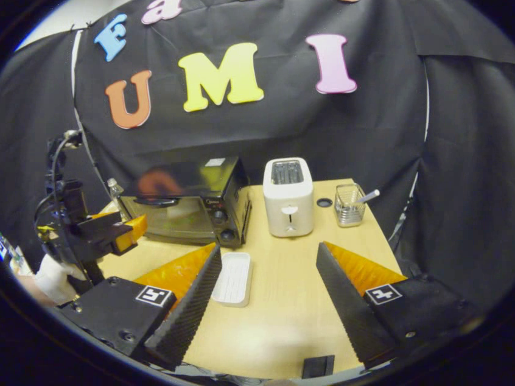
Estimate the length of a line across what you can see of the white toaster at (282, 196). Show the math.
Real size ≈ 11.5 cm
Edges: (264, 198), (312, 195)
Size in the image = √((312 − 264)² + (198 − 195)²) = 48 px
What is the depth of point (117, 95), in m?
0.749
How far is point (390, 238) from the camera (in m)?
0.963
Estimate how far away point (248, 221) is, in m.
0.585
